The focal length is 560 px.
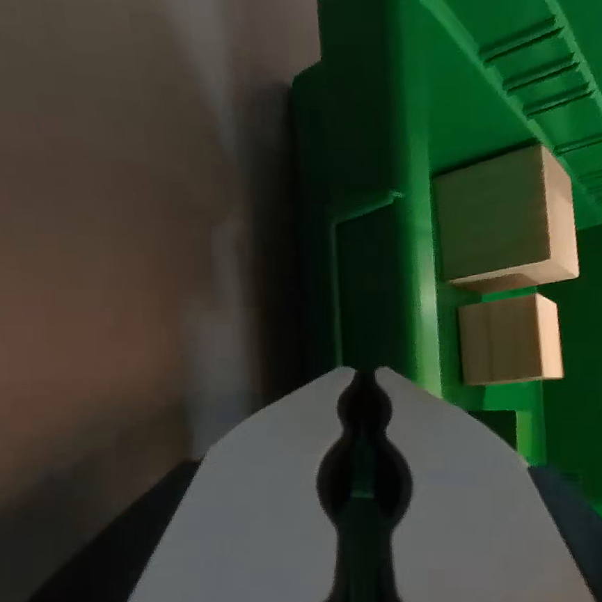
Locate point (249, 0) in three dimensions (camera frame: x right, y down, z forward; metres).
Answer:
(-0.013, -0.086, 0.195)

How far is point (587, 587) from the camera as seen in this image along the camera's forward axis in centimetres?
6.5

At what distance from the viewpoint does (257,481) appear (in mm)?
90

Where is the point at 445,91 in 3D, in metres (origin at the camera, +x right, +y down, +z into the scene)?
(0.053, -0.069, 0.209)

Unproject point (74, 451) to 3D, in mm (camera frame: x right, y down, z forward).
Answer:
(-47, 34, 122)

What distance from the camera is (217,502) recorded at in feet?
0.280

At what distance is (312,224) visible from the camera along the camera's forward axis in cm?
17.5

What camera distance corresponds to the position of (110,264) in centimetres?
13.8

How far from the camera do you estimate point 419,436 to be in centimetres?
9.9

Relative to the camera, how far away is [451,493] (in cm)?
8.4

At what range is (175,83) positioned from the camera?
0.164 metres

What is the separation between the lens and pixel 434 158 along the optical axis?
25.3 centimetres
